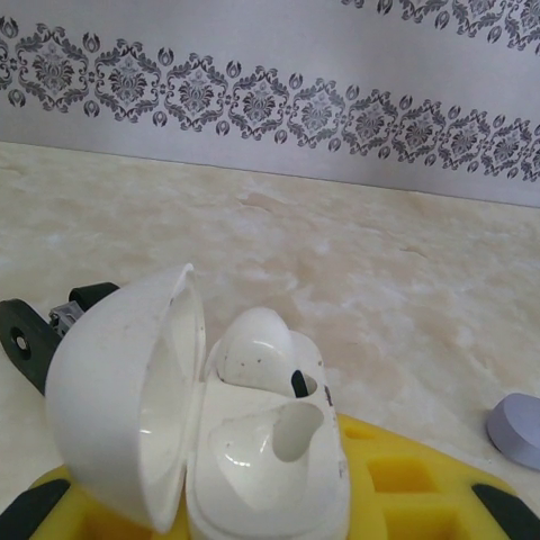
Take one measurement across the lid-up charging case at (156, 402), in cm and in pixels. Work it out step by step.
True size ~ 4.0 cm
Edge pixels: (46, 402), (330, 402)
Size in pixels = 330 - 46 = 284 px
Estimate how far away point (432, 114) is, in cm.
46.2
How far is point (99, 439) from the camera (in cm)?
5.0
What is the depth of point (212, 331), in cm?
29.4
